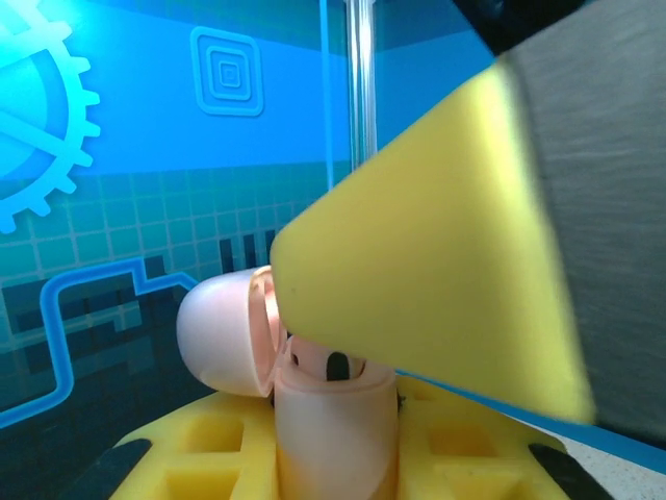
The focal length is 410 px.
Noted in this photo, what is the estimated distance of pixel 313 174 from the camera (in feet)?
2.396

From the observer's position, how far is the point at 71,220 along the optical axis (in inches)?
18.17

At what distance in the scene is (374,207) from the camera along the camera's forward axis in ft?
0.163

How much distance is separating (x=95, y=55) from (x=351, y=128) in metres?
0.441

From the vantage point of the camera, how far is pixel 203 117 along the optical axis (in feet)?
1.853

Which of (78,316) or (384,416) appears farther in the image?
(78,316)

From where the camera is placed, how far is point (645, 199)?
37 millimetres

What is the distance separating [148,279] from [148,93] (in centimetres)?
23.9

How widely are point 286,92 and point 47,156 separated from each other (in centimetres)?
36.3

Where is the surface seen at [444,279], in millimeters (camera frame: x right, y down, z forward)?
(12, 3, 43)

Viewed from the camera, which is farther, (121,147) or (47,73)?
(121,147)

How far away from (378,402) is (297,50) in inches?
27.63

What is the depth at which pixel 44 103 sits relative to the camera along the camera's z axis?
1.413 feet

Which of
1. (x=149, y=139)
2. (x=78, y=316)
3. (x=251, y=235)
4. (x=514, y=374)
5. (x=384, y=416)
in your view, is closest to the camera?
(x=514, y=374)

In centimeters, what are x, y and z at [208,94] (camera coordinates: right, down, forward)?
(-17.5, -21.8, 56.8)

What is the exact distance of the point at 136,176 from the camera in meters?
0.509

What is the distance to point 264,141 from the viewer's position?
2.117 feet
